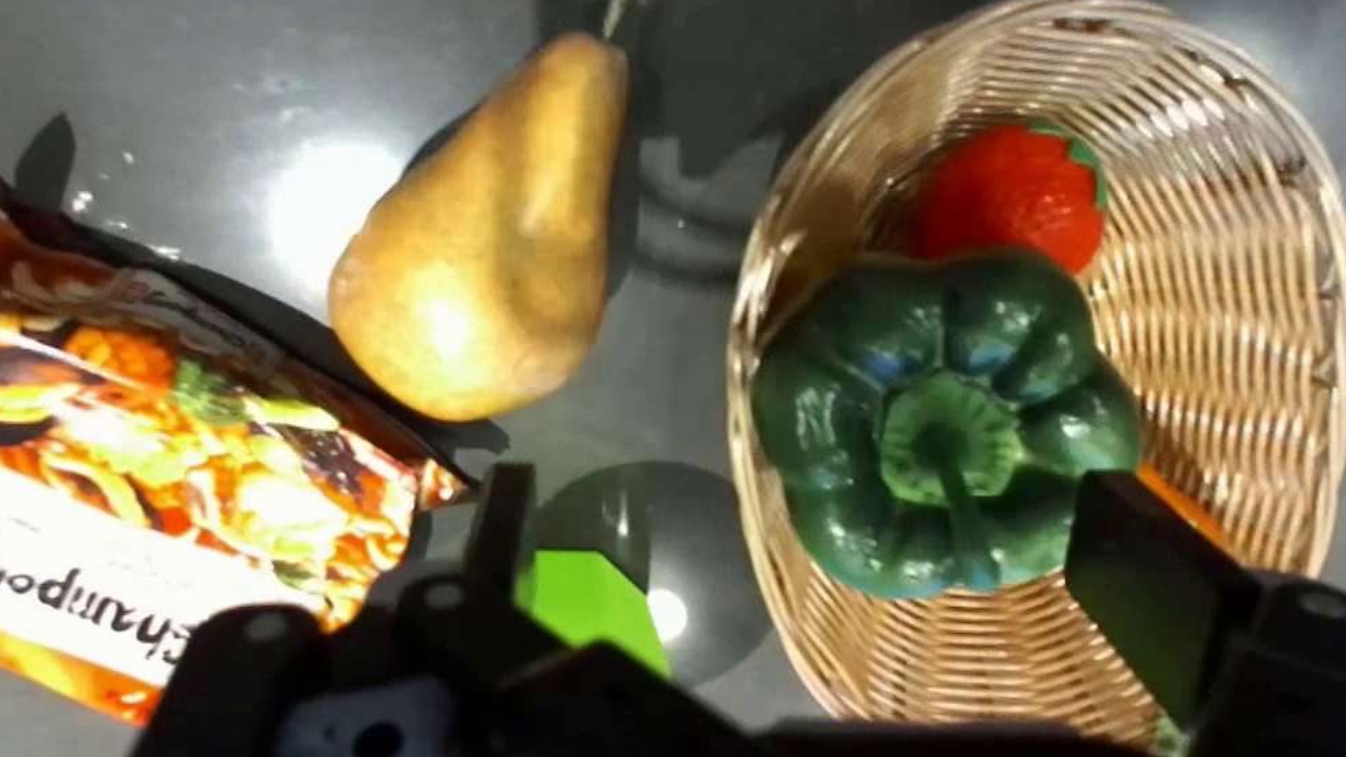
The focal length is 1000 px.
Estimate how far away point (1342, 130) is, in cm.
29.5
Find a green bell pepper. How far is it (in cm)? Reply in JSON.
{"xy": [944, 418], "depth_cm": 20.6}
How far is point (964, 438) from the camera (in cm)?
20.6
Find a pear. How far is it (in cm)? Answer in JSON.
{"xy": [494, 242], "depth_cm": 23.5}
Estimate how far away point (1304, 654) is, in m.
0.102
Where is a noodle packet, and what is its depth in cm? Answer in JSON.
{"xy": [134, 453], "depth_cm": 27.5}
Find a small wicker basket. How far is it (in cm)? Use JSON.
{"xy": [1264, 358], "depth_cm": 27.8}
